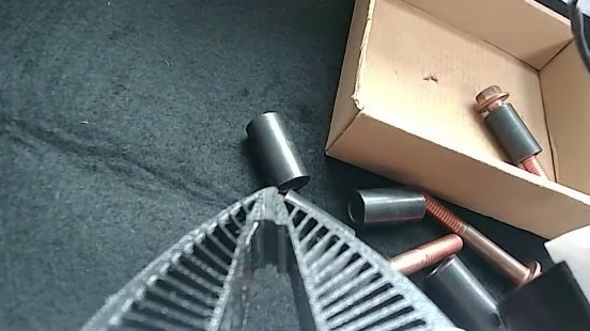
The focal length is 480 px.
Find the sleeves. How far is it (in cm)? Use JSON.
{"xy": [277, 151], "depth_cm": 19.8}
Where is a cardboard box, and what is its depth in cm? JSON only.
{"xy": [445, 81], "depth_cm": 29.4}
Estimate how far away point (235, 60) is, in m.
0.23
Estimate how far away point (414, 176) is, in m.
0.23
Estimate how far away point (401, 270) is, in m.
0.20
